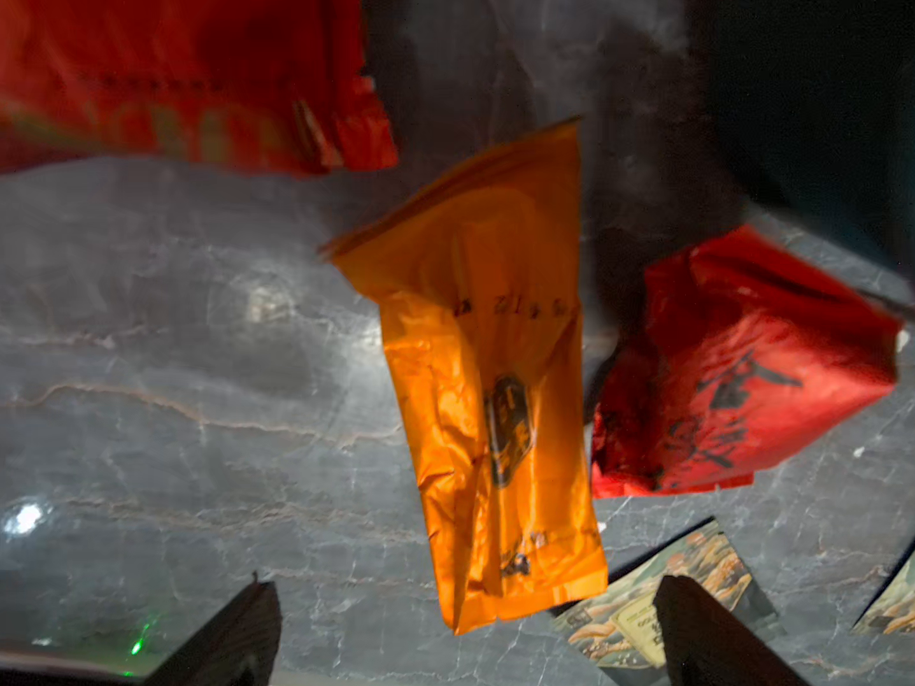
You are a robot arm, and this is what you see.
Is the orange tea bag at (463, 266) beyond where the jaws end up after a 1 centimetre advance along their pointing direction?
yes
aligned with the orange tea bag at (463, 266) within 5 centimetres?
no
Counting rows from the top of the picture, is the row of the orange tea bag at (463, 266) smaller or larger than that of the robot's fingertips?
smaller
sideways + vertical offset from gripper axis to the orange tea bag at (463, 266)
left 0.1 centimetres; up 6.4 centimetres
